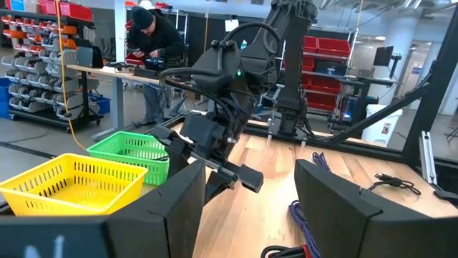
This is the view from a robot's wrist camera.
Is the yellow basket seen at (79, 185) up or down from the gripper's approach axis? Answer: down
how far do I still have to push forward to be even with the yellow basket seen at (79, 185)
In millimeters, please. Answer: approx. 239 millimeters
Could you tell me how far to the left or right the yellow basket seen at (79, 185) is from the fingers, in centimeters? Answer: left 27.0 centimeters
